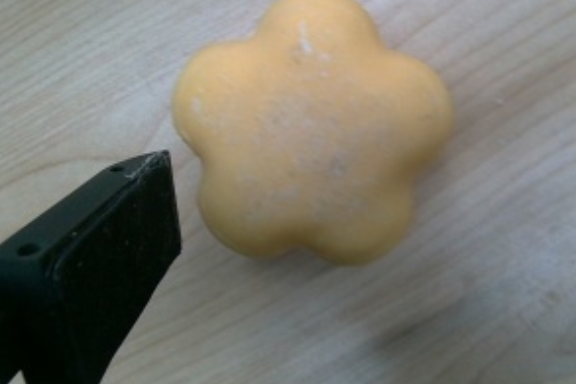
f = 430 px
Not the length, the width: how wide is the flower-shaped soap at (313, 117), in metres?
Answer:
Something like 0.065 m.
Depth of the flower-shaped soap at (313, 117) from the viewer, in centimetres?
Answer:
The depth is 9.5 cm.
